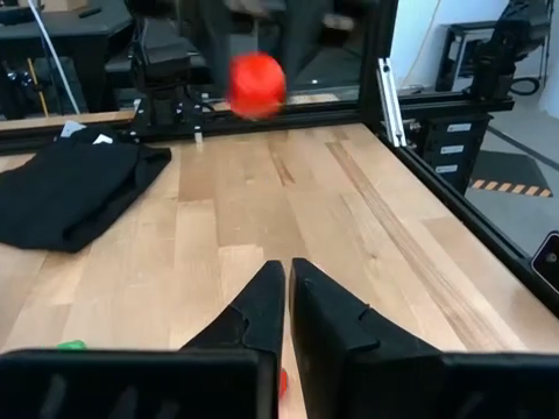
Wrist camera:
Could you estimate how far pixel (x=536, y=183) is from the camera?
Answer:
Roughly 86.2 in.
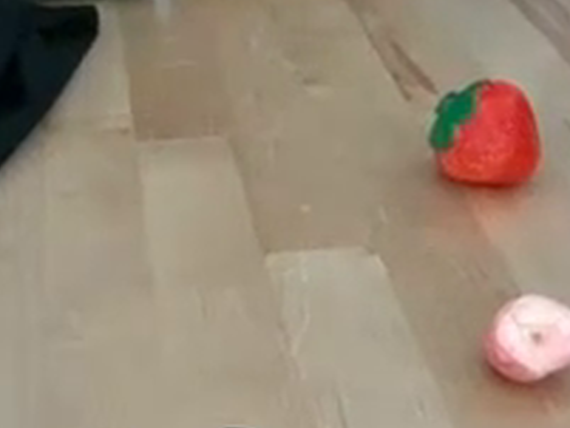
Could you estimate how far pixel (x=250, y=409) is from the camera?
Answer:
Roughly 12.7 in.
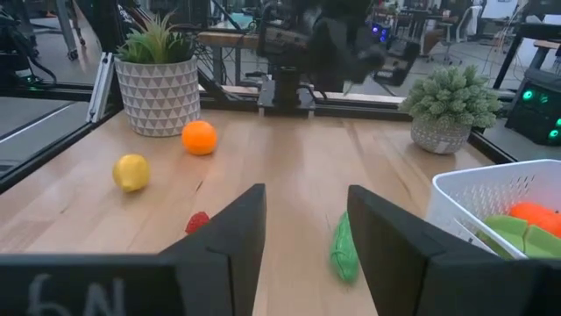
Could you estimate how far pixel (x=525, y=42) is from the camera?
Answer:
Roughly 132.4 in.
